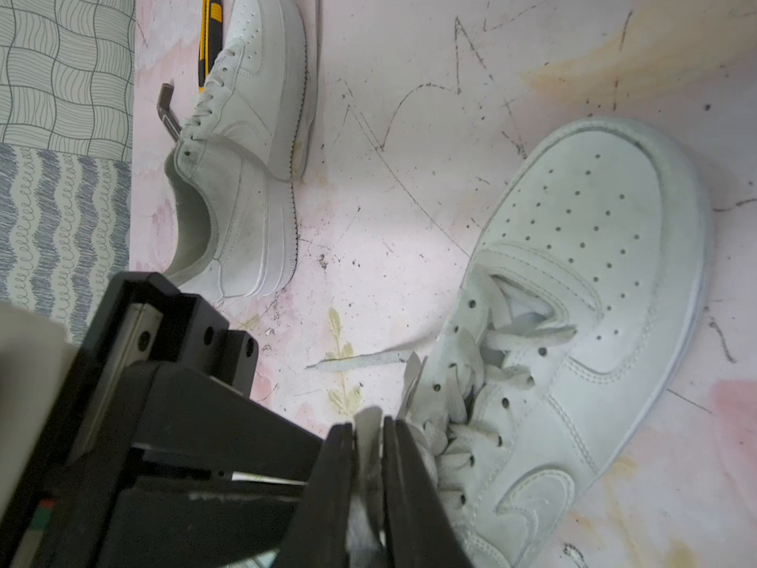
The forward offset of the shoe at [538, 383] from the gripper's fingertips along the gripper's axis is 0.051 m.
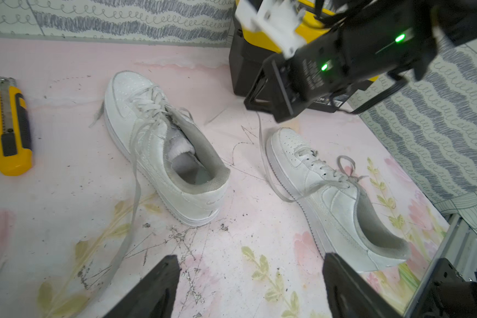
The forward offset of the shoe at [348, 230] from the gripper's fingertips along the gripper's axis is 0.138 m.
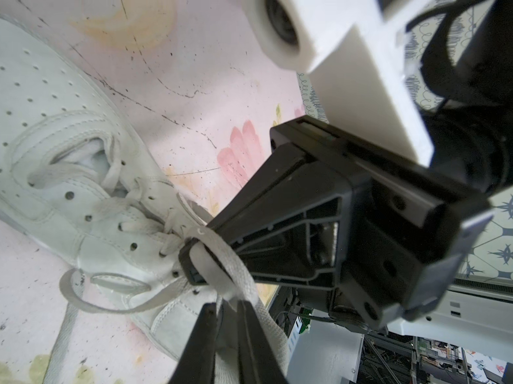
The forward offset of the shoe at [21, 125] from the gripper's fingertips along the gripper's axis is 0.041 m.
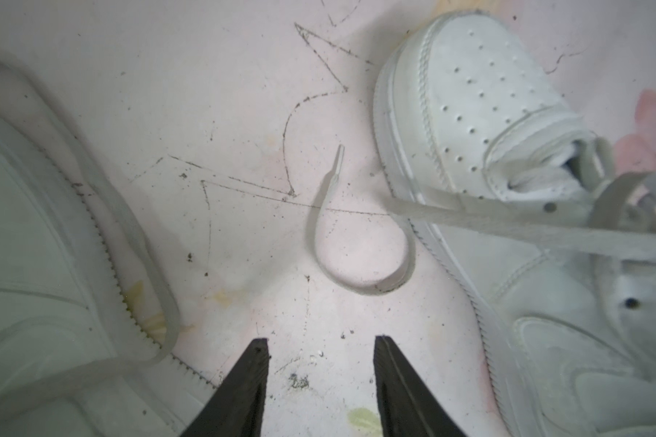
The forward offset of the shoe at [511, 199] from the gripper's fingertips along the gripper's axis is 0.028 m.
